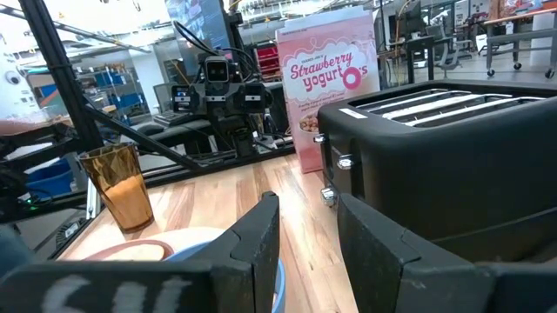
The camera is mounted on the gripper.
Range to the spot at (53, 127)?
It's 769mm away.

Checking: how far is the spot at (177, 134) from my camera right now?
Depth: 1289mm.

what depth is the spot at (199, 183) at
746mm or so.

Tell me how far into the scene the spot at (2, 103) sits, measured from the camera.
Around 2730mm.

Depth to the spot at (212, 215), please.
Maybe 553mm.

Any idea how far the spot at (212, 215) is from the spot at (177, 134)?
Approximately 839mm.

what is distance of the spot at (338, 123) to the camera
342mm from the camera.

